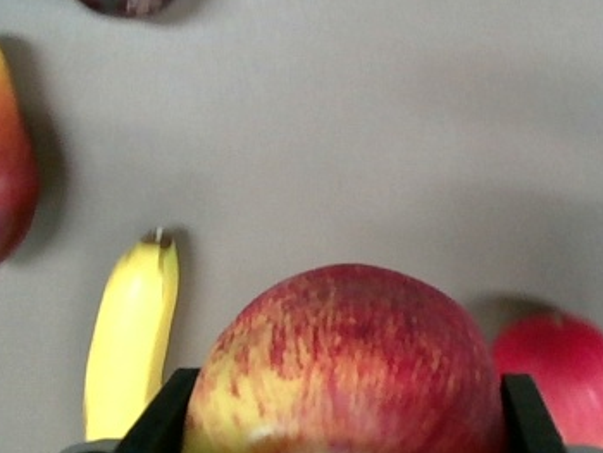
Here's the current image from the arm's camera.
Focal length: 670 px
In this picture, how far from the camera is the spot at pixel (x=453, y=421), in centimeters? 12.5 centimeters
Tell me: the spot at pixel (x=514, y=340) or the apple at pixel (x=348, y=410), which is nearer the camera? the apple at pixel (x=348, y=410)
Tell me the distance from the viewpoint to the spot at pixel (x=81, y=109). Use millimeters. 365 millimeters
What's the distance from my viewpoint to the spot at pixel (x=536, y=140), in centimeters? 33.9 centimeters
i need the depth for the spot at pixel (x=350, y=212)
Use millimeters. 363 millimeters
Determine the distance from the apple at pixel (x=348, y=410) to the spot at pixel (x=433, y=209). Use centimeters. 24.5 centimeters
